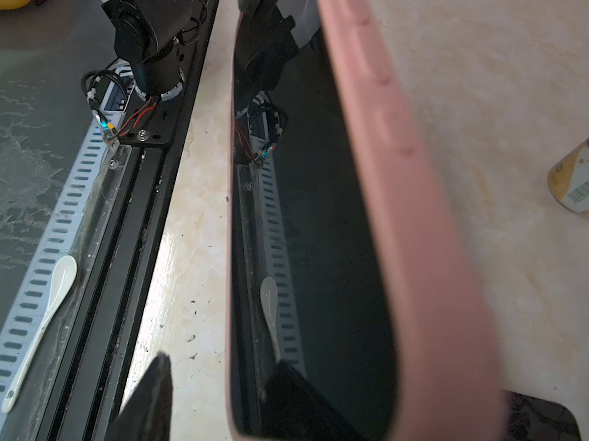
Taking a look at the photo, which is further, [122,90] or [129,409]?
[122,90]

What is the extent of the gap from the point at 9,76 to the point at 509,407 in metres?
0.696

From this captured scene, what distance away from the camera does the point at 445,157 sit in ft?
1.400

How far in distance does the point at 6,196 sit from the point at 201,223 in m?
0.240

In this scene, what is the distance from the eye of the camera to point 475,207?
0.400 m

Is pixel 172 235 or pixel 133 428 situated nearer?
pixel 133 428

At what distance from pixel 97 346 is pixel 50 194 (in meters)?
0.181

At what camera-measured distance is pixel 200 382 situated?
0.949 feet

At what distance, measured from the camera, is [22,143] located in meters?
0.366

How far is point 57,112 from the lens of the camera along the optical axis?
394mm

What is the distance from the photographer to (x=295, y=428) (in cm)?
7.7

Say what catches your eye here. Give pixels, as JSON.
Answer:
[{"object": "black phone", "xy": [318, 232]}]

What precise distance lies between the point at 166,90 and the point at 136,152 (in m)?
0.089

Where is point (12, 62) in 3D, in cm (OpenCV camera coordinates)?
(-44.8, -23.4, 42.8)

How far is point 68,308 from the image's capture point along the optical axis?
29.1 cm

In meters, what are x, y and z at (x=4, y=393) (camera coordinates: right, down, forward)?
(-0.251, 0.142, 0.256)

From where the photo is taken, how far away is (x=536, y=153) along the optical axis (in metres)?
0.441

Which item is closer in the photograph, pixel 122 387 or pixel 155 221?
pixel 122 387
